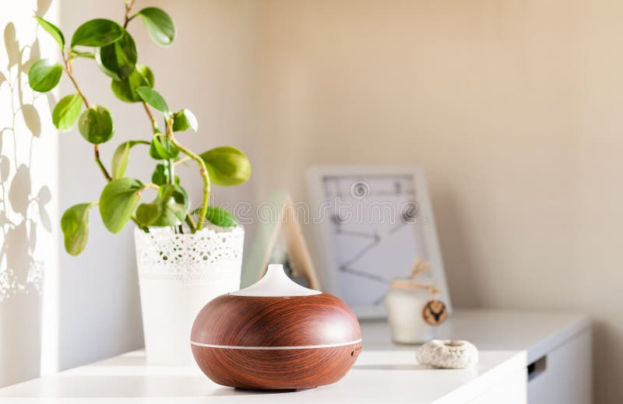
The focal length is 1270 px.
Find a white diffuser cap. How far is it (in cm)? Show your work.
Pixel: (275, 286)
Edges: (230, 293), (321, 292)
Size in pixels = √((321 - 230)² + (293 - 292)²) = 91 px
Physical size ≈ 9.2 cm
Depth = focal length × physical size / size in pixels = 1270 × 9.2 / 91 = 128.4 cm
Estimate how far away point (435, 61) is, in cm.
197.1
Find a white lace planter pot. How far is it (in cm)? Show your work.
Pixel: (182, 284)
Edges: (148, 360), (207, 228)
Size in pixels = √((207 - 148)² + (360 - 228)²) = 145 px
Physical size ≈ 16.2 cm
Depth = focal length × physical size / size in pixels = 1270 × 16.2 / 145 = 141.9 cm
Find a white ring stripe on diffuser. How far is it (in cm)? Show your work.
Pixel: (276, 347)
Edges: (191, 344), (360, 341)
Size in pixels = √((360 - 191)² + (344 - 341)²) = 169 px
Physical size ≈ 16.1 cm
Depth = focal length × physical size / size in pixels = 1270 × 16.1 / 169 = 121.0 cm
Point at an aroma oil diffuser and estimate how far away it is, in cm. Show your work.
Pixel: (275, 336)
Edges: (191, 336), (360, 335)
Size in pixels = √((360 - 191)² + (336 - 335)²) = 169 px
Physical size ≈ 16.3 cm
Depth = focal length × physical size / size in pixels = 1270 × 16.3 / 169 = 122.5 cm
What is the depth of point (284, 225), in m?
1.776
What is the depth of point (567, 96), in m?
1.872
